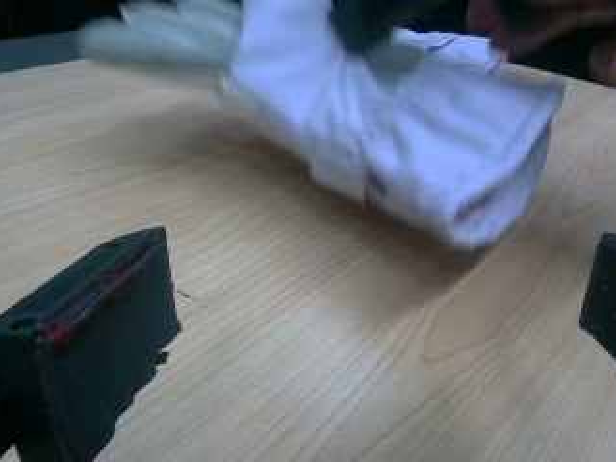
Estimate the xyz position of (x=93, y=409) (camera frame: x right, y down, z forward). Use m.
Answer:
(-0.032, 0.027, 0.065)

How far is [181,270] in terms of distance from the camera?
190mm

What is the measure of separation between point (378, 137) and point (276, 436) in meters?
0.115

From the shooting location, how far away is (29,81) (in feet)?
1.314

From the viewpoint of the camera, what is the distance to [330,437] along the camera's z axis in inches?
4.99

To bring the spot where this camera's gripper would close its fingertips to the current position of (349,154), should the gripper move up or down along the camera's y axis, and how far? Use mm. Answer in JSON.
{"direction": "up", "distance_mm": 38}

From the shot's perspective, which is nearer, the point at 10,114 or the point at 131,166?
the point at 131,166

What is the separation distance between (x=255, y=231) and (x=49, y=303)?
0.486 feet

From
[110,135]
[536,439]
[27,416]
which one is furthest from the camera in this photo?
[110,135]

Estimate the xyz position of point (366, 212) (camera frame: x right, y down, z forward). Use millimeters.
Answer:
(32, -10, 221)

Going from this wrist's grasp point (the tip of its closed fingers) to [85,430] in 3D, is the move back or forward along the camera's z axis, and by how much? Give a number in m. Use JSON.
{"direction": "back", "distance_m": 0.049}

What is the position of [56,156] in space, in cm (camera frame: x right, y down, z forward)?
(-16.1, -4.8, 28.0)

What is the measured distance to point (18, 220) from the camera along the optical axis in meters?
0.224

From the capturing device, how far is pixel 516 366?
0.143 metres

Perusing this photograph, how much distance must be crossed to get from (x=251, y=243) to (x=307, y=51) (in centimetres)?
9.5

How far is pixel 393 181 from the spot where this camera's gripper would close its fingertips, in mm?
54

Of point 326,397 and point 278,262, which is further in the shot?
point 278,262

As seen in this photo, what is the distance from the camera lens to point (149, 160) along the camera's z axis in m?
0.273

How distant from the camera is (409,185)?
15.4 cm

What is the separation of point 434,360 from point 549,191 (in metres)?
0.146

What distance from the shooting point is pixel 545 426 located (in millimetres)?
125

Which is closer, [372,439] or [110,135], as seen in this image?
[372,439]

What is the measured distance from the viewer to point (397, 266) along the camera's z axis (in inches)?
7.38

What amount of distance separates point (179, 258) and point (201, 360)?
0.196 ft

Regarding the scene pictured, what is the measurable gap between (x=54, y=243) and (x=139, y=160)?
0.084m

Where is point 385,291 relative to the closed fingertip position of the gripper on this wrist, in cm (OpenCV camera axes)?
(1.5, 1.8, 6.2)

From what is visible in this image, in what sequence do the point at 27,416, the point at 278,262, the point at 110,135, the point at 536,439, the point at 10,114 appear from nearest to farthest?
the point at 27,416
the point at 536,439
the point at 278,262
the point at 110,135
the point at 10,114
